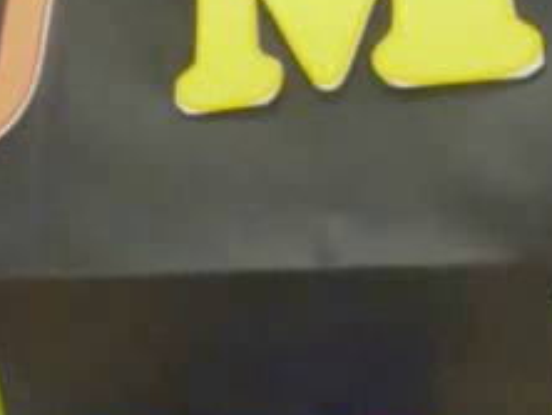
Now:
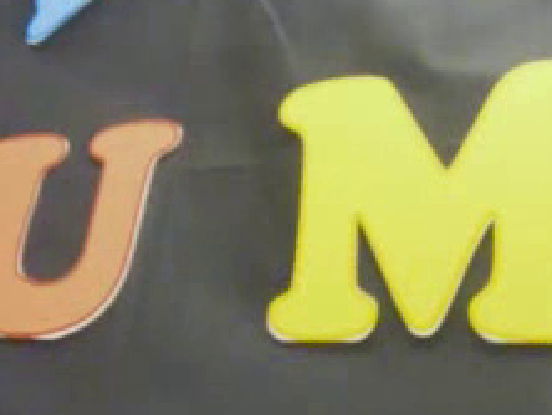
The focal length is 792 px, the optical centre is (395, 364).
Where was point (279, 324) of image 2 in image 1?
[187, 98]
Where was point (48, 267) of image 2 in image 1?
out of view
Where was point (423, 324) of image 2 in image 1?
[329, 77]
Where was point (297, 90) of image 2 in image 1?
out of view
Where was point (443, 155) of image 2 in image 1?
out of view
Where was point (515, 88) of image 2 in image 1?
out of view
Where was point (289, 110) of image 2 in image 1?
out of view
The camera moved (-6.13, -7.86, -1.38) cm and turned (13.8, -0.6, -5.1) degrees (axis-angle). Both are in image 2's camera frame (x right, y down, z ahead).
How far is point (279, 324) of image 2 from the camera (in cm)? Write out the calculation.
In image 1: (187, 98)
Lens distortion: too large to triangulate
Estimated depth ≈ 77.9 cm
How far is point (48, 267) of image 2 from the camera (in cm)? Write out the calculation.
In image 1: out of view, so can't triangulate
Estimated depth ≈ 86.8 cm
